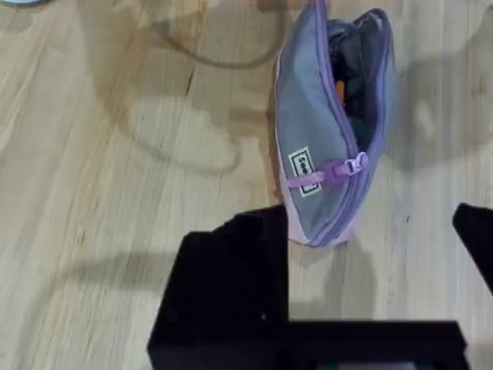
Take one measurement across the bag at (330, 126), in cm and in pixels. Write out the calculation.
True size ~ 22.0 cm
Opposite edges: (316, 245), (343, 21)
Size in the image = sqrt((343 - 316)**2 + (245 - 21)**2) = 226 px
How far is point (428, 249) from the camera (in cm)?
38.7
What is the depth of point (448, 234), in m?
0.396
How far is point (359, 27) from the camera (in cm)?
36.1
